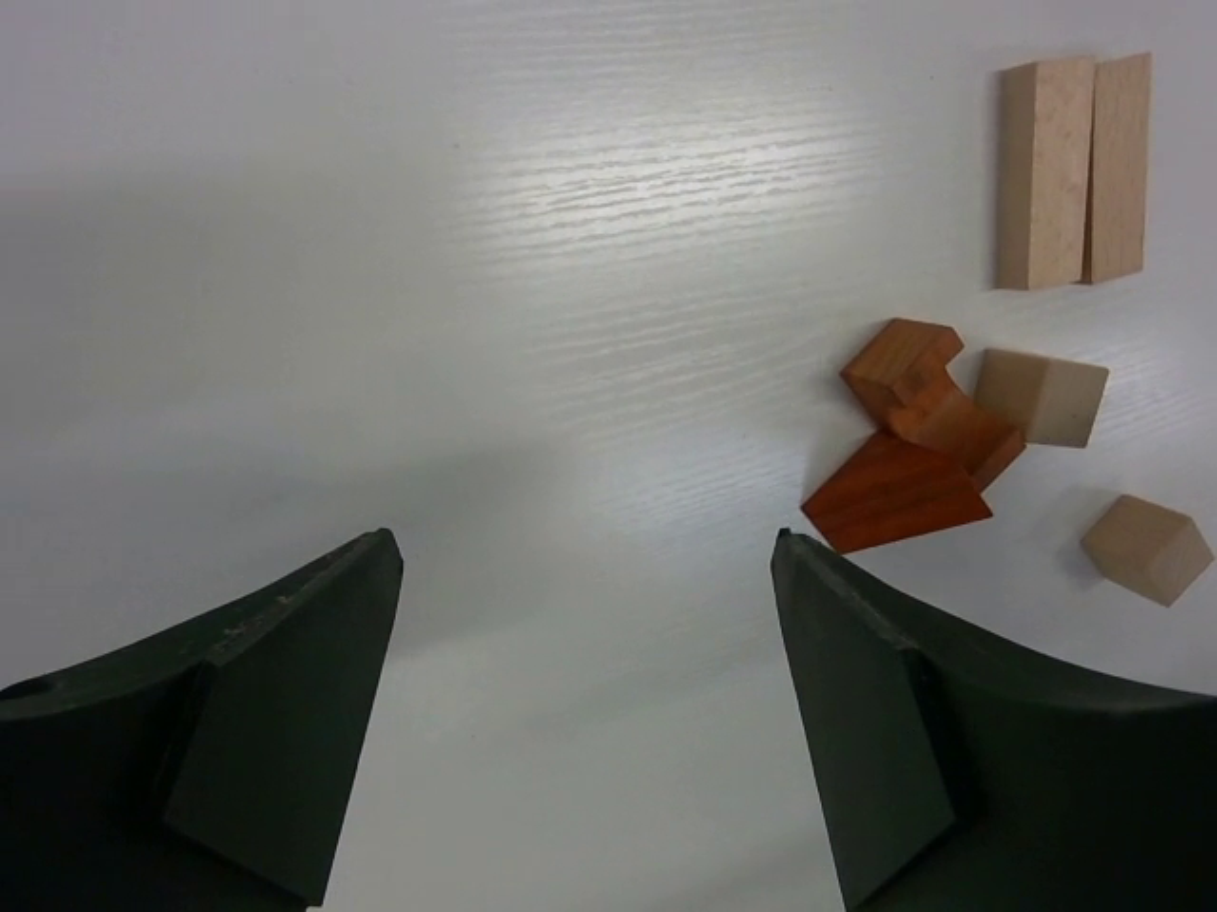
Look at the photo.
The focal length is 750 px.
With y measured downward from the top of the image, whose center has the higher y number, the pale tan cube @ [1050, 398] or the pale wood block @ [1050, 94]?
The pale tan cube
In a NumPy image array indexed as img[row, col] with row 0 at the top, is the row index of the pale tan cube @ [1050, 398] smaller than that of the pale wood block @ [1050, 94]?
No
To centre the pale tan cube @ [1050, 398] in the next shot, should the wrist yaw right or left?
Right
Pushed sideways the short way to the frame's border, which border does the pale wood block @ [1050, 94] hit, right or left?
Right
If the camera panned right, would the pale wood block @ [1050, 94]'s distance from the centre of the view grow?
No
